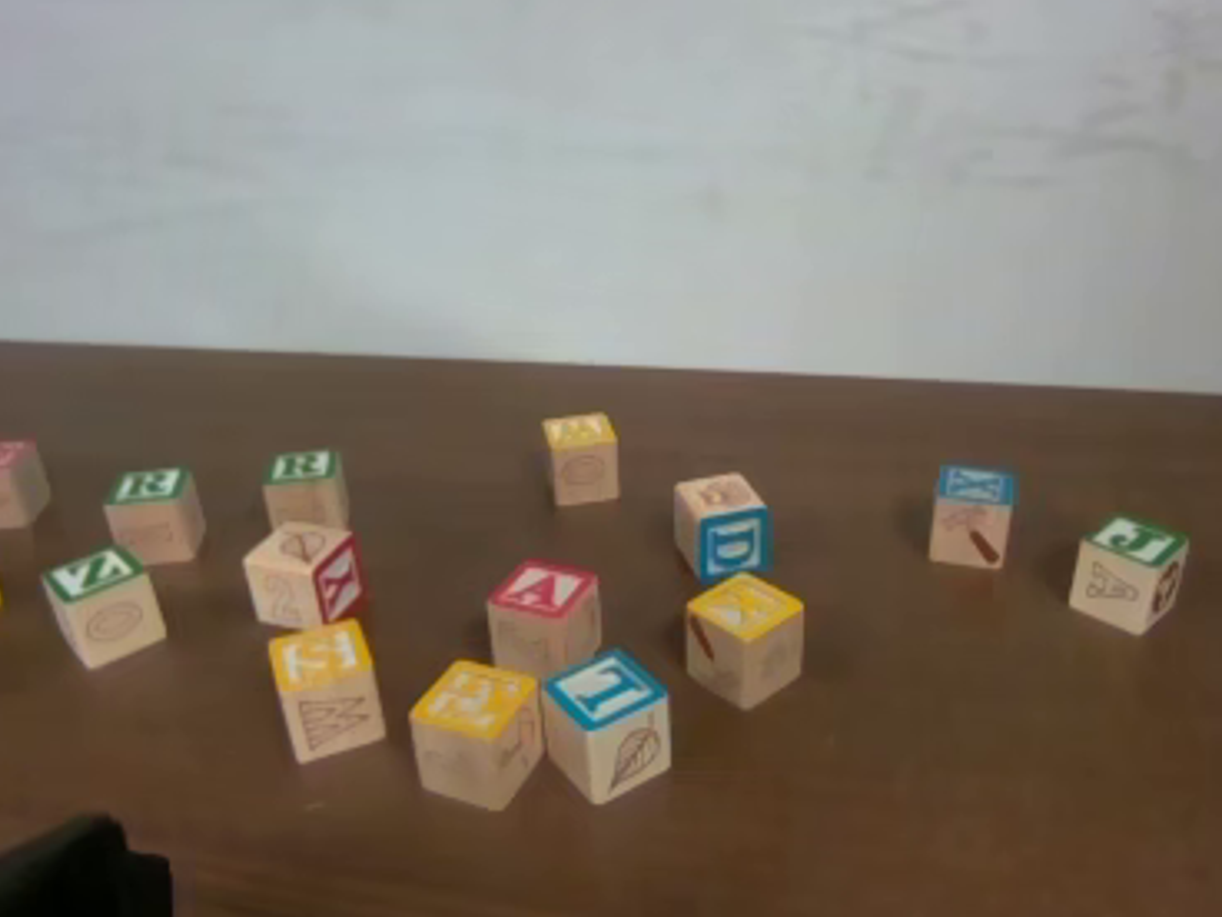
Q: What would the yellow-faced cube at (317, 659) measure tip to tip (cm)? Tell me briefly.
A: Around 4.1 centimetres long.
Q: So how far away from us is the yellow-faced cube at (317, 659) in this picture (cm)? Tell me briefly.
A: Around 35.8 centimetres.
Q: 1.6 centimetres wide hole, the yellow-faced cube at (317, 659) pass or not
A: nope
